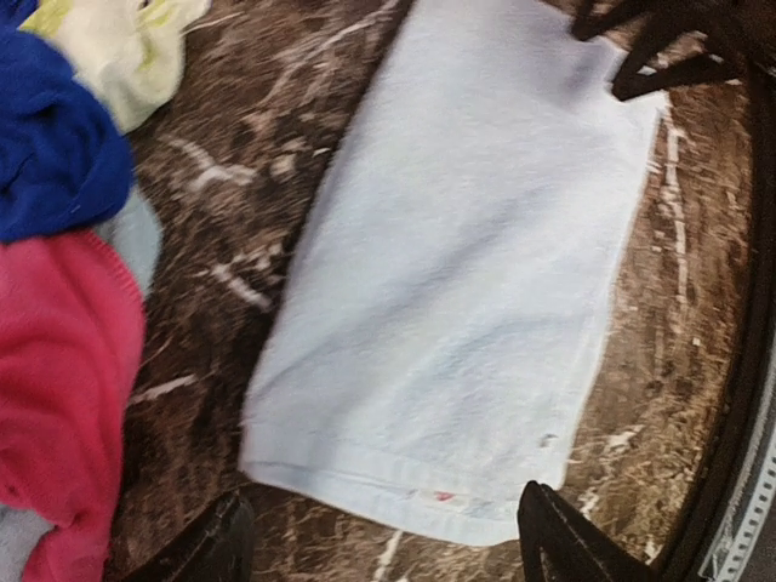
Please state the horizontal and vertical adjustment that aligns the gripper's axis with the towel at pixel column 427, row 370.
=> right by 2.0 centimeters / down by 2.3 centimeters
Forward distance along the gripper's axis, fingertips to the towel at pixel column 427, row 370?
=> approx. 9.6 centimeters
